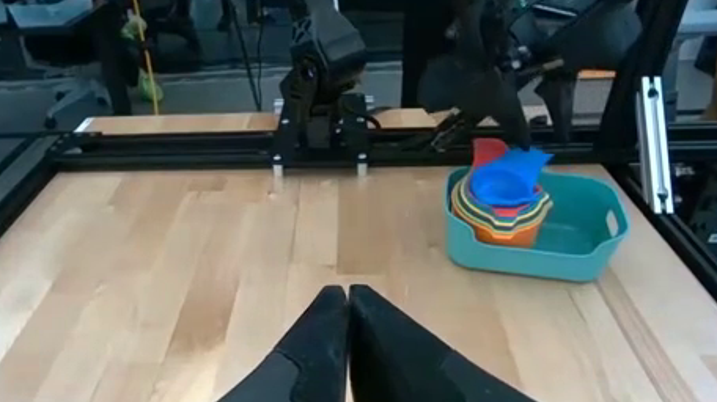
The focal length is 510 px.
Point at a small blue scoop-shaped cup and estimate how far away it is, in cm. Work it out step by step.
Location: (505, 179)
Edge pixels: (472, 177), (536, 177)
Size in pixels = 536 − 472 = 64 px
True size ≈ 5.5 cm
Depth = focal length × true size ÷ size in pixels = 510 × 5.5 ÷ 64 = 43.8 cm
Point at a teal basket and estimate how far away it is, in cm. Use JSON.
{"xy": [582, 231], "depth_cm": 51.1}
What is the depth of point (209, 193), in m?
0.627
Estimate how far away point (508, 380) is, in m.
0.384
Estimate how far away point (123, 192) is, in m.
0.642
